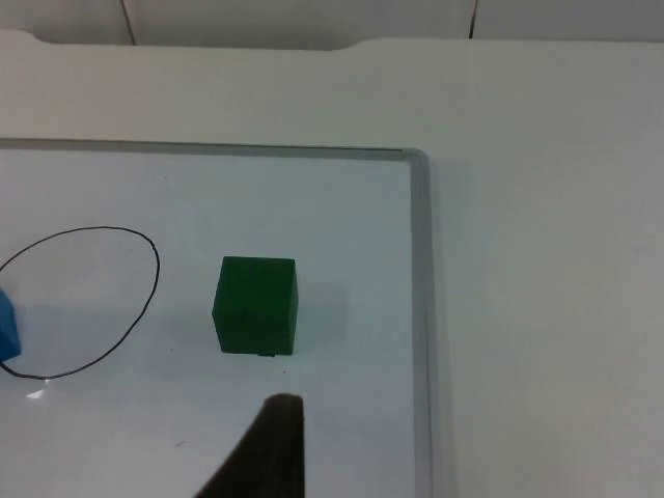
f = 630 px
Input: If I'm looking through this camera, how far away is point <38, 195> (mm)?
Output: roughly 551 mm
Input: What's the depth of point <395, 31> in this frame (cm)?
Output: roughly 71.9 cm
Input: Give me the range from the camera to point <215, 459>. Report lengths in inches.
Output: roughly 15.4 in
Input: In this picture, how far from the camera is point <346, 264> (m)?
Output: roughly 0.491 m
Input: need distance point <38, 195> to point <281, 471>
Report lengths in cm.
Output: roughly 53.0 cm
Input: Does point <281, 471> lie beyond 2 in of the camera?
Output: yep
